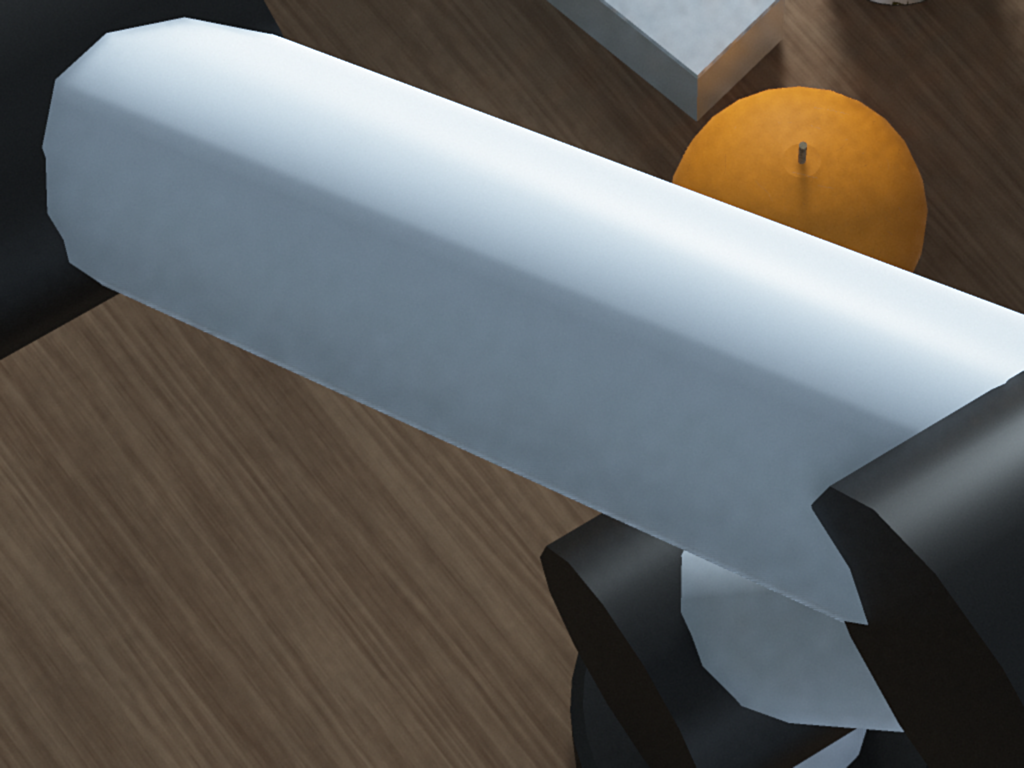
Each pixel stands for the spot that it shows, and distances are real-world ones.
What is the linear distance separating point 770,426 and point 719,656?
22.8 cm

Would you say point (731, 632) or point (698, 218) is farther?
point (731, 632)

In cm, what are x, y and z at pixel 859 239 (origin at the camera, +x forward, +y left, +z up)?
(100.4, -10.8, 4.5)

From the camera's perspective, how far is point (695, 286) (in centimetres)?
62.4

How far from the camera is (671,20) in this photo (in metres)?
1.079

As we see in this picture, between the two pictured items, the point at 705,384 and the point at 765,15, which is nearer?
the point at 705,384

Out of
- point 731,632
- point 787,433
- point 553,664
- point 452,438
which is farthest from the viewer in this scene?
point 553,664

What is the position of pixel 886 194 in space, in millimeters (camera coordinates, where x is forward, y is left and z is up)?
(1008, -117, 59)

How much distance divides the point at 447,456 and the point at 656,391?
0.436m

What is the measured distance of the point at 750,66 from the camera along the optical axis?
110.2cm

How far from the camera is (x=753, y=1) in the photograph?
3.544ft

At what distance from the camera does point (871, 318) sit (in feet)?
1.990

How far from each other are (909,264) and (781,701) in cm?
25.9

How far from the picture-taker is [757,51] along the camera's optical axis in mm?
1097

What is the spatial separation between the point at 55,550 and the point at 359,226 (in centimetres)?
40.6

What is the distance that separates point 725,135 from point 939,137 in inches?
4.21

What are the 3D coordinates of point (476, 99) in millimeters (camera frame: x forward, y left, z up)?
(1105, 12, 97)

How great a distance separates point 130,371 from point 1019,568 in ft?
1.854

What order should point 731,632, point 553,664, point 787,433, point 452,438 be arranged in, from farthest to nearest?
point 553,664 → point 731,632 → point 452,438 → point 787,433

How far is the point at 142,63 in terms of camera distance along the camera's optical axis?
2.343 feet

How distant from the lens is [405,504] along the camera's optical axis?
104.7 centimetres

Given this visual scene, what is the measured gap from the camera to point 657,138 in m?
1.096
